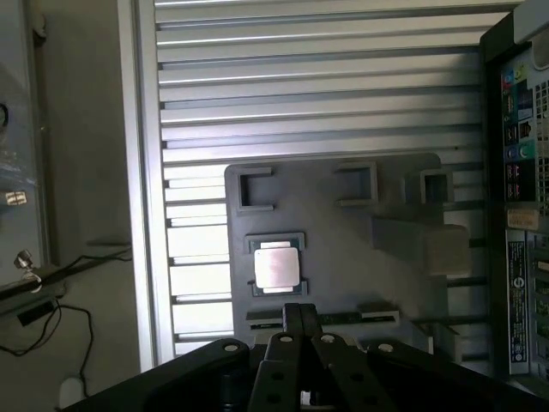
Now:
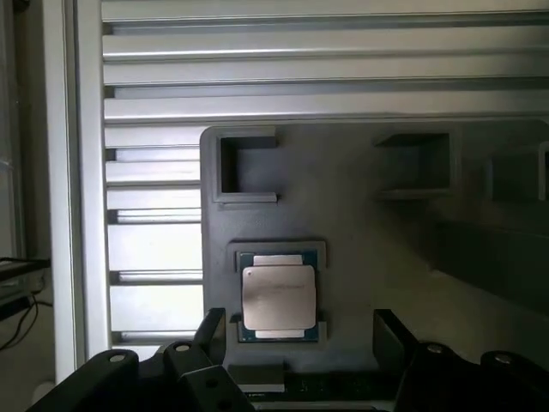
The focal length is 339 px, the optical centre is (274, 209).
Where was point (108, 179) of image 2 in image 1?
[166, 199]
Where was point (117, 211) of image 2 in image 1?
[171, 219]
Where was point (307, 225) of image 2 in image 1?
[292, 223]
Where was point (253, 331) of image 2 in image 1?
[262, 289]
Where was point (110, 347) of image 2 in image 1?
[171, 306]
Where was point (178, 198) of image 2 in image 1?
[212, 209]
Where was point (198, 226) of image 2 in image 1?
[225, 226]
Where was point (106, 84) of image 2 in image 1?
[163, 140]
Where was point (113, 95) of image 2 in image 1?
[167, 146]
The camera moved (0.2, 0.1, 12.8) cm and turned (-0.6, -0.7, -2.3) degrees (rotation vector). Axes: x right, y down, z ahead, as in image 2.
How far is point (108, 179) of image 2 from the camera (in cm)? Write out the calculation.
Same point in image 1: (166, 199)
Lens distortion: small
Without the rotation = (166, 199) rotated by (0.6, 0.7, 2.3) degrees = (171, 191)
Disparity in x = 171 - 108 = 63 px
Pixels from centre = 171 - 274 = -103 px
Depth = (focal length * move right - pixels from centre * move ahead) / disparity = (339 * 0.2 - (-103) * 12.8) / 63 = (67.8 - (-1318.4)) / 63 = 1386.2 / 63 = 22.0 cm
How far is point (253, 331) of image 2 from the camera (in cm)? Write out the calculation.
Same point in image 1: (262, 289)
Lens distortion: small
Without the rotation = (262, 289) rotated by (0.6, 0.7, 2.3) degrees = (263, 285)
Disparity in y = 285 - 331 = -46 px
Pixels from centre = 285 - 209 = 76 px
Depth = (focal length * move down - pixels from centre * move ahead) / disparity = (339 * 0.1 - 76 * 12.8) / (-46) = (33.9 - 972.8) / (-46) = -938.9 / (-46) = 20.4 cm
